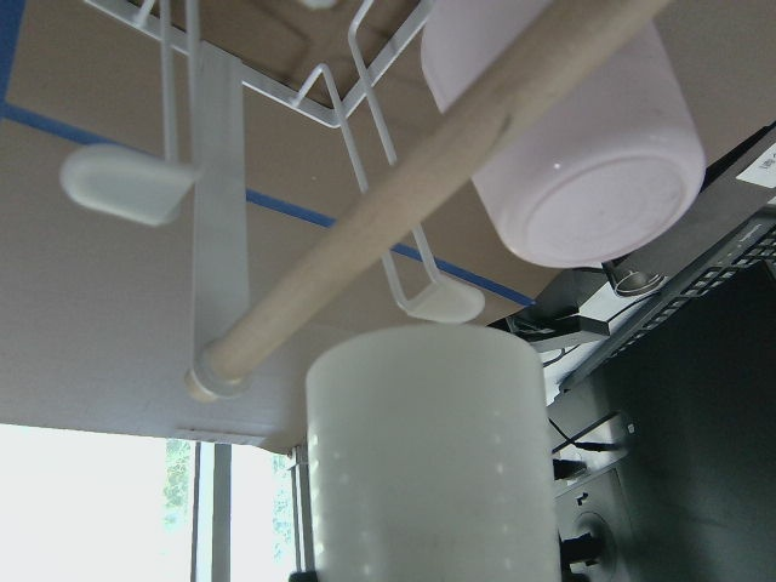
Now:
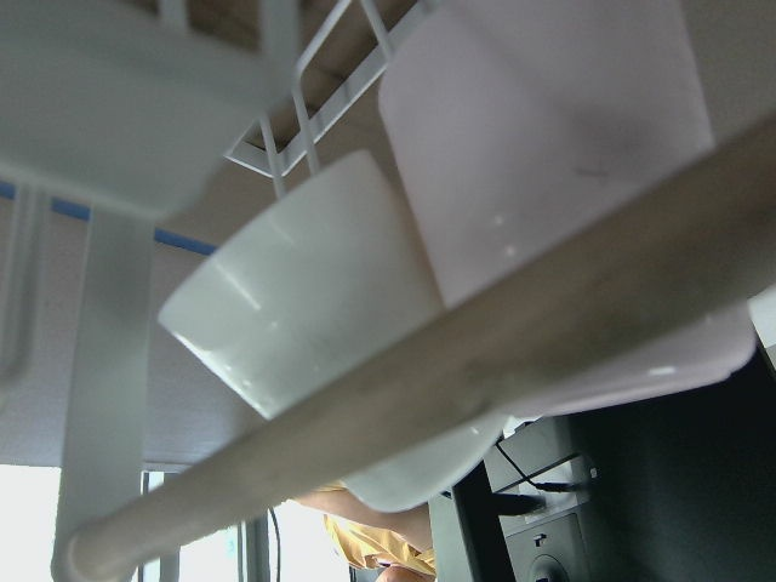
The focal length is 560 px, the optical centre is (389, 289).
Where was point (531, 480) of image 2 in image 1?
[574, 442]
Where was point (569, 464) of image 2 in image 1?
[607, 424]
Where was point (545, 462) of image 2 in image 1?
[585, 424]
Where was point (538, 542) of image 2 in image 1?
[581, 501]
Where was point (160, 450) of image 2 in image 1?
[222, 418]
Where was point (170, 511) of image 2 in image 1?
[290, 284]
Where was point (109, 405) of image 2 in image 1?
[222, 269]
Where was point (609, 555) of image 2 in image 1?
[649, 504]
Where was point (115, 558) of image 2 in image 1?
[243, 346]
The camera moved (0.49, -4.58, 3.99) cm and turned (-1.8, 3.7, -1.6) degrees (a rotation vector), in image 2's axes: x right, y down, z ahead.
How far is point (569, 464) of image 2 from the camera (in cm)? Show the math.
Same point in image 1: (607, 424)
Lens distortion: small
Without the rotation = (607, 424) rotated by (1.8, -3.7, 1.6) degrees = (561, 408)
Parallax in y = 408 - 464 = -56 px
Pixels from centre = 408 - 289 = 119 px
Depth = (focal length * move down - pixels from centre * move ahead) / parallax = (560 * (-4.58) - 119 * 3.99) / (-56) = (-2564.8 - 474.81) / (-56) = -3039.61 / (-56) = 54.3 cm
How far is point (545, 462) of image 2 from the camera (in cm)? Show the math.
Same point in image 1: (585, 424)
Lens distortion: small
Without the rotation = (585, 424) rotated by (1.8, -3.7, 1.6) degrees = (541, 408)
Parallax in y = 408 - 462 = -54 px
Pixels from centre = 408 - 289 = 119 px
Depth = (focal length * move down - pixels from centre * move ahead) / parallax = (560 * (-4.58) - 119 * 3.99) / (-54) = (-2564.8 - 474.81) / (-54) = -3039.61 / (-54) = 56.3 cm
